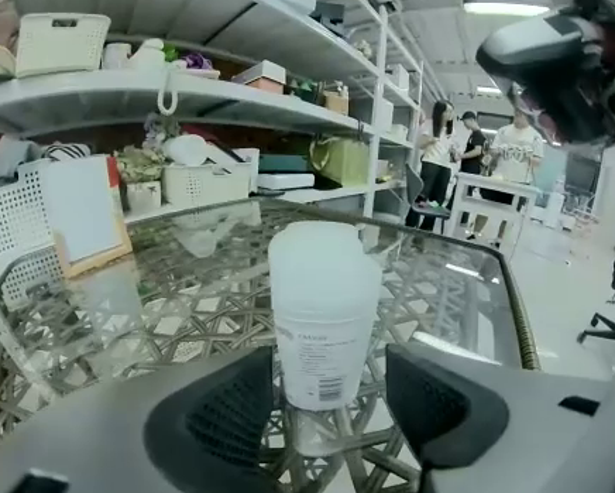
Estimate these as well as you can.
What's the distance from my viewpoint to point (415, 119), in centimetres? About 189.7 centimetres.
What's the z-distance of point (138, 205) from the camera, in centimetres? Estimated at 59.8 centimetres.
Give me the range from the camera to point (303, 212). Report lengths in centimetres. About 49.4 centimetres from the camera.
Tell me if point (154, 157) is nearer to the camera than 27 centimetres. No.
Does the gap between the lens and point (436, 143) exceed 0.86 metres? Yes.
